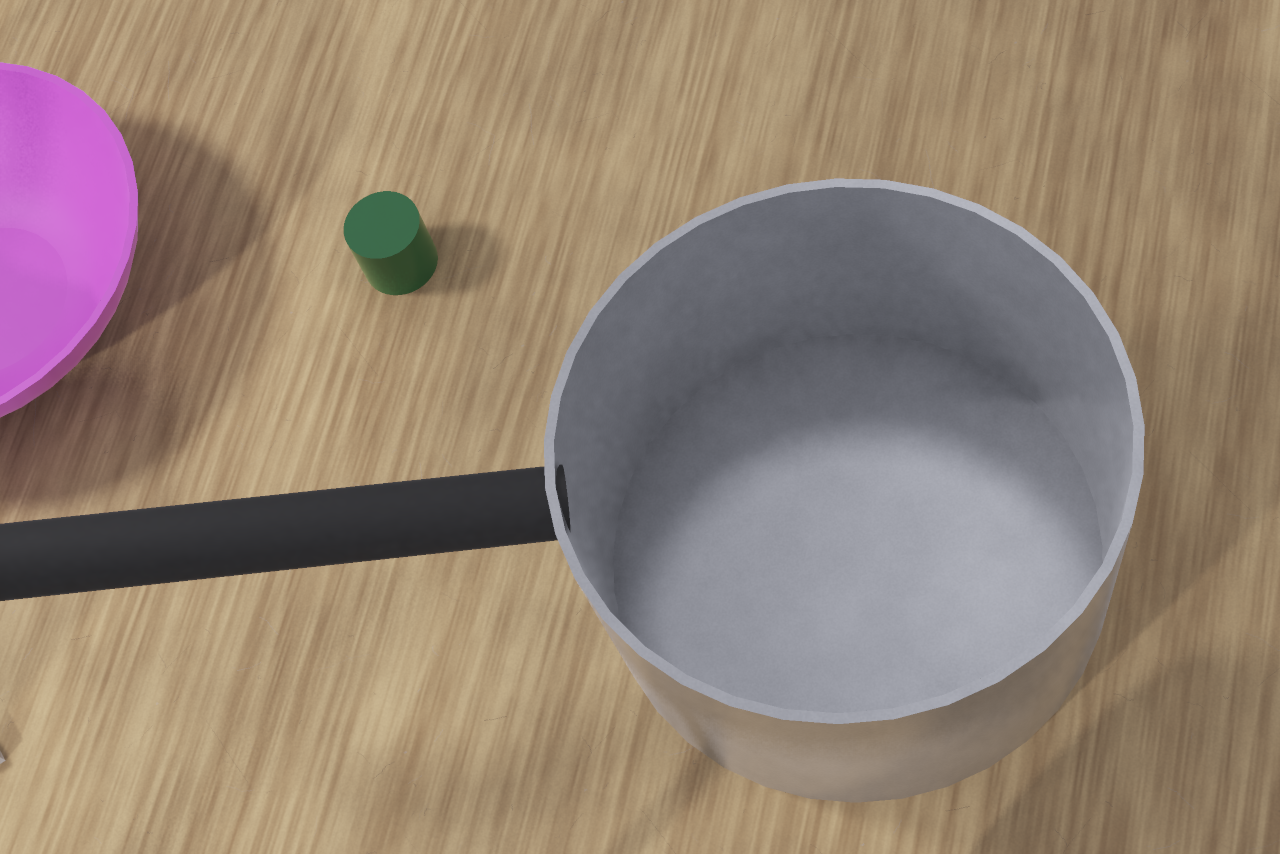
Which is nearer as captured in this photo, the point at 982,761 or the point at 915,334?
the point at 982,761

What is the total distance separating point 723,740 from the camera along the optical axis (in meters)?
0.57

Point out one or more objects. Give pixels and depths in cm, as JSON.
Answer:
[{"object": "pot", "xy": [775, 489], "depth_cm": 64.3}]

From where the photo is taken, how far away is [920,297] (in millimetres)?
631

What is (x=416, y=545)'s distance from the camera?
553 mm

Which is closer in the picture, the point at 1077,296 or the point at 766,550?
the point at 1077,296

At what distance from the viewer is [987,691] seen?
51.5 cm

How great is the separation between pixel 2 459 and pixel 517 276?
0.648 feet

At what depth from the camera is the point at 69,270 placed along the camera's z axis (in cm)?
72.3

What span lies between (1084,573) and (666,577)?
0.441ft

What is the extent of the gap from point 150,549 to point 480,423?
159 mm

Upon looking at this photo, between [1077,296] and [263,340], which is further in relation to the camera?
[263,340]

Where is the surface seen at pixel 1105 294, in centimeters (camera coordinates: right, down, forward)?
(15.9, -4.5, 65.9)

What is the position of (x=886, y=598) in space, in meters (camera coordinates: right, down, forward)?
(0.079, 0.055, 0.621)

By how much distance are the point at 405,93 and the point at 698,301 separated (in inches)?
7.29

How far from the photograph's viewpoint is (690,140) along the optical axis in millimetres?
711

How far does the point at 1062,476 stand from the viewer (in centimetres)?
63.0

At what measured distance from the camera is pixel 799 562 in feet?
2.07
